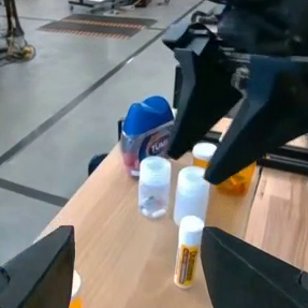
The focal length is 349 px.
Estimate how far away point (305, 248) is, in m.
0.53
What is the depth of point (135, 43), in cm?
442.3
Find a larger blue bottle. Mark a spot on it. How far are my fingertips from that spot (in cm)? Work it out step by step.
Where the fingertips would meet: at (145, 244), depth ≈ 11.0 cm
Larger blue bottle: at (145, 132), depth ≈ 40.0 cm
Ahead = object depth − fingertip depth = 40.0 − 11.0 = 29.0 cm
Right of the fingertips ≈ 2.7 cm
Down from the fingertips ≈ -7.7 cm
Distance = √(ahead² + right² + down²) = √(29.0² + 2.7² + (-7.7)²) = 30.1 cm
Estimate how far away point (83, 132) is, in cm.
263.0
